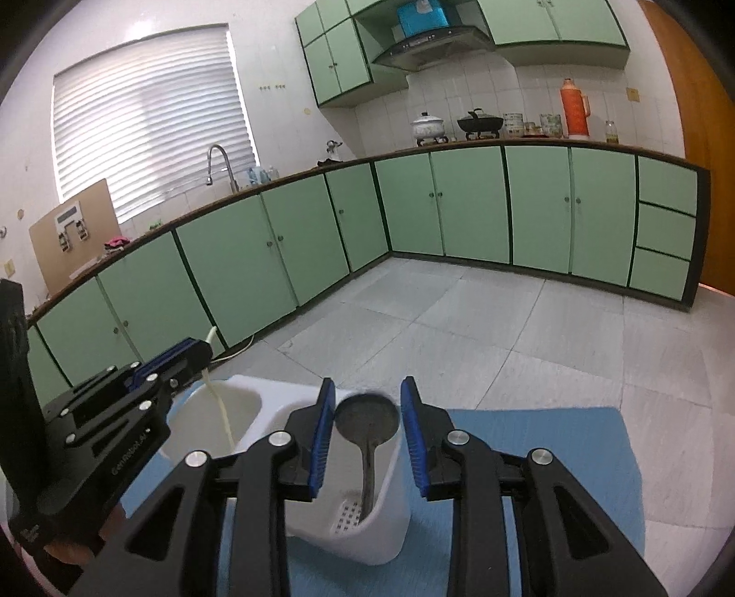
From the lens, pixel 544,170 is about 1.1 metres away.
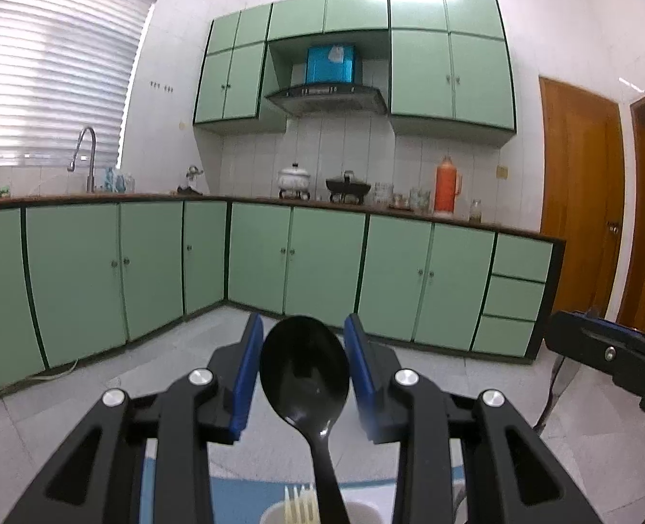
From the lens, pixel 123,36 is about 1.2 metres away.
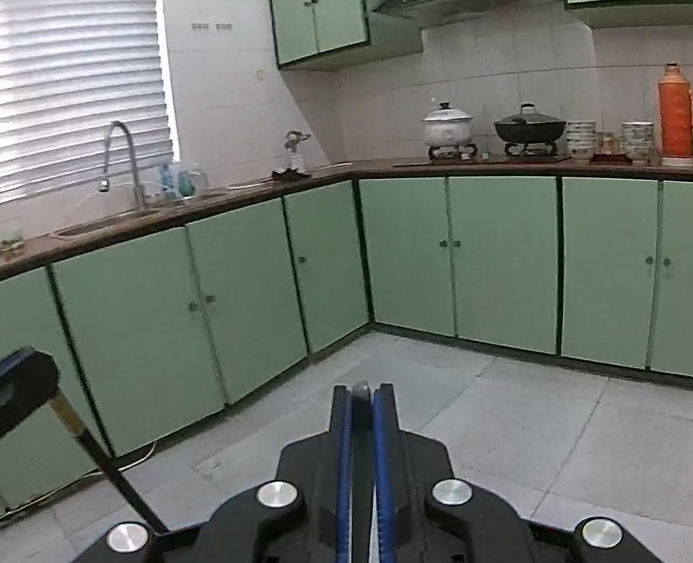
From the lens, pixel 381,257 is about 2.2 metres away.
